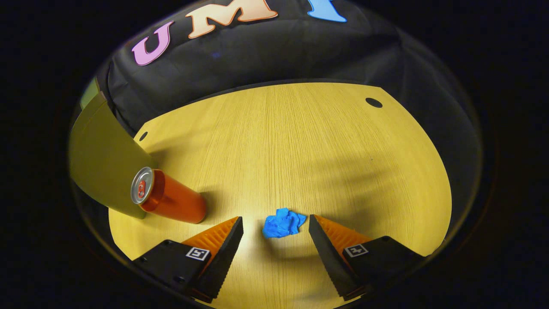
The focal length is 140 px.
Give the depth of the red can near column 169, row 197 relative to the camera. Looks like 125 mm.
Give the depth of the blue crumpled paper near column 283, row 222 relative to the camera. Looks like 167 mm.
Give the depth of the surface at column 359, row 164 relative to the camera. Looks like 208 mm.
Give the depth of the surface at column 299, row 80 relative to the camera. Looks like 509 mm.
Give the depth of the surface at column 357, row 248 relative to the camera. Looks like 69 mm.
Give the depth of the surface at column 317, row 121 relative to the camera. Looks like 274 mm.
